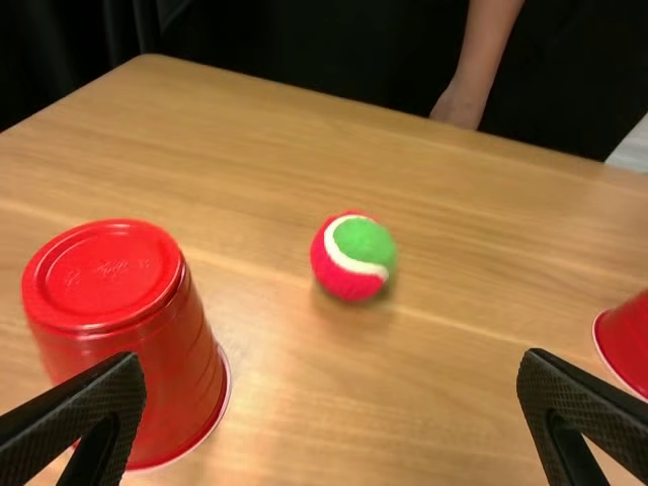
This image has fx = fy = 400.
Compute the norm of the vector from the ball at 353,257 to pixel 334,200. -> About 0.136m.
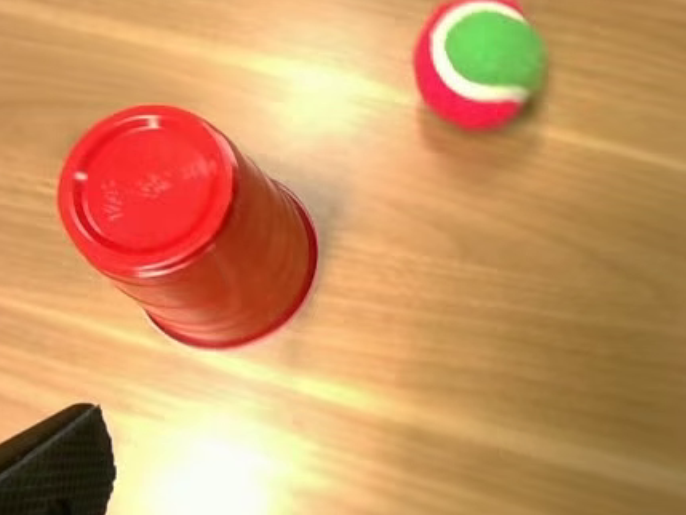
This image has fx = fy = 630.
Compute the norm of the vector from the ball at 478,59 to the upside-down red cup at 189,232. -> About 0.158m.
